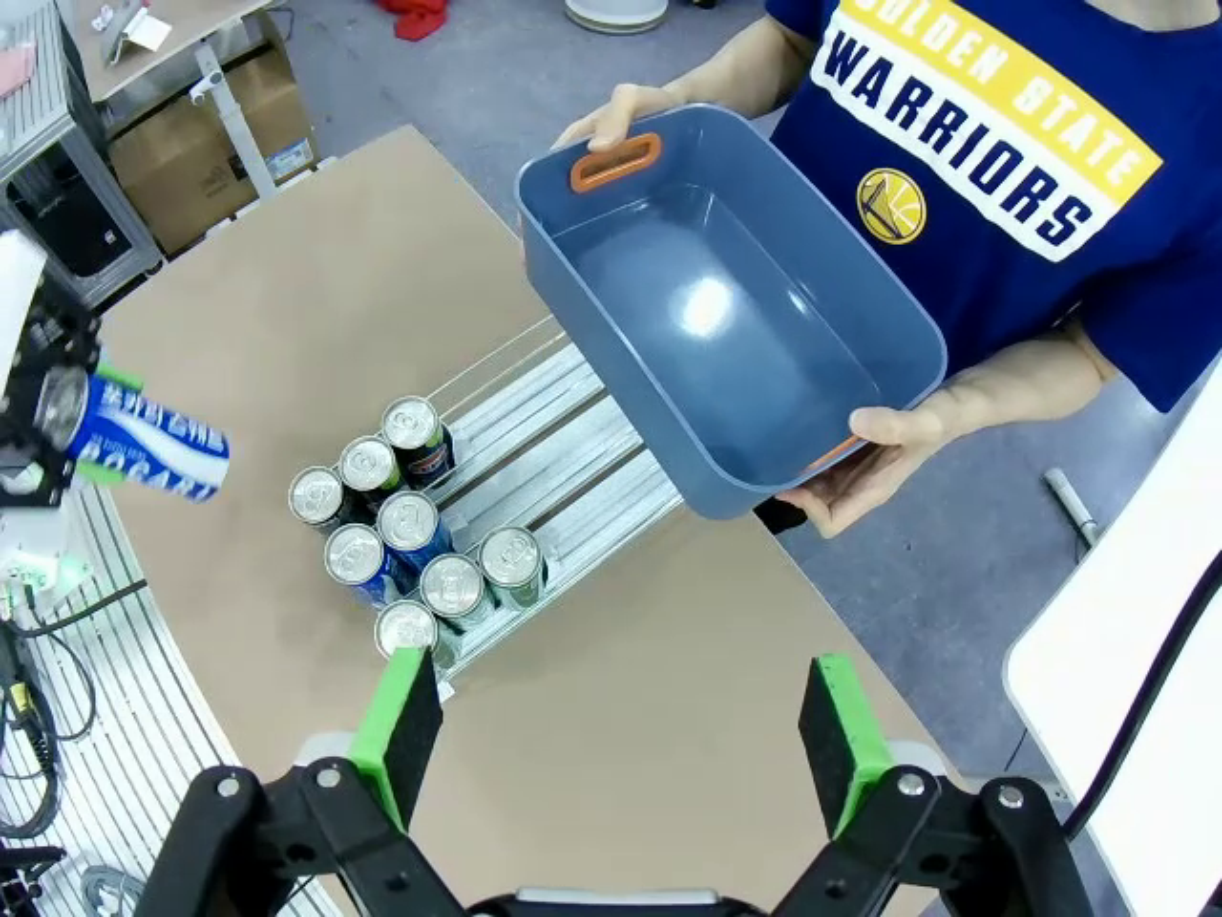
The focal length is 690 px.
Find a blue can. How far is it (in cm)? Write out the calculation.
Location: (413, 530)
Edge pixels: (388, 546), (437, 512)
Apparent size = √((437 - 388)² + (546 - 512)²) = 60 px
Actual size ≈ 4.9 cm
Distance = focal length × actual size / apparent size = 690 × 4.9 / 60 = 56.4 cm
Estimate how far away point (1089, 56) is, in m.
0.322
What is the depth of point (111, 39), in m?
1.076
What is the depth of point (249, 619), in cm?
64.6
